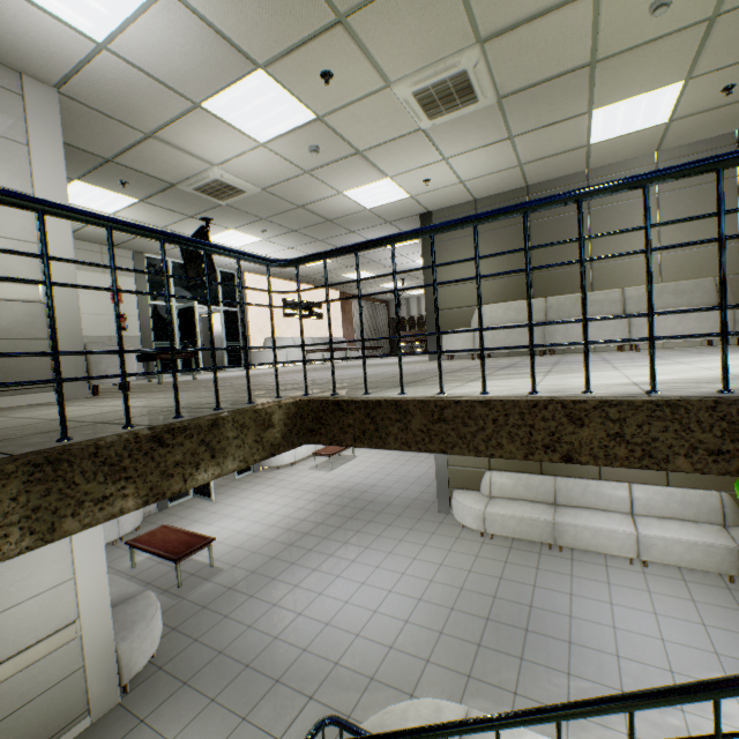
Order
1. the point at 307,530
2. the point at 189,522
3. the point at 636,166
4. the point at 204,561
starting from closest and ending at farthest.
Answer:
the point at 636,166 → the point at 204,561 → the point at 307,530 → the point at 189,522

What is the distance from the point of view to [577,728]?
3596mm

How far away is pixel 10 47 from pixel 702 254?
915 cm

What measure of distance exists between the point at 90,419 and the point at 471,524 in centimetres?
696

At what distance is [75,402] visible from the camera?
3.50 meters

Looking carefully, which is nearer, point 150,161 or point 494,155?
point 150,161

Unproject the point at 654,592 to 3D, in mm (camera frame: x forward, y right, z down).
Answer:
(5395, 4155, 3262)

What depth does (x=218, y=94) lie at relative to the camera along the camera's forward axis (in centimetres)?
417

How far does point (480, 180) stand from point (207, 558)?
349 inches

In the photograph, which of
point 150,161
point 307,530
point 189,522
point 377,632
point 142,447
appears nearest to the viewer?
point 142,447

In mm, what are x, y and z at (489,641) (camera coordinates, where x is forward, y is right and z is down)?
(4719, 1526, 3473)

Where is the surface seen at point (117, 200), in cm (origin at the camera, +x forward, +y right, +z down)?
(657, -449, -301)

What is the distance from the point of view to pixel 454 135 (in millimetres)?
5289

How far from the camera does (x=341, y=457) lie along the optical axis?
1363cm

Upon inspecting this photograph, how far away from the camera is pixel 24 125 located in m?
3.71

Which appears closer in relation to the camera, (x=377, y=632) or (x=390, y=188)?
(x=377, y=632)

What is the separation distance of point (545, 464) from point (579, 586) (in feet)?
7.37

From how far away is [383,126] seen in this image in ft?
16.3

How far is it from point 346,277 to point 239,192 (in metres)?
8.20

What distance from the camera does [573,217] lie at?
22.5ft

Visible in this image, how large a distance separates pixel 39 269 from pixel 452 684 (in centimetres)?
628

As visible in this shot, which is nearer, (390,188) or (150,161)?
(150,161)

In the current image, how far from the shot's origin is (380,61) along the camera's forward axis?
3.85 metres
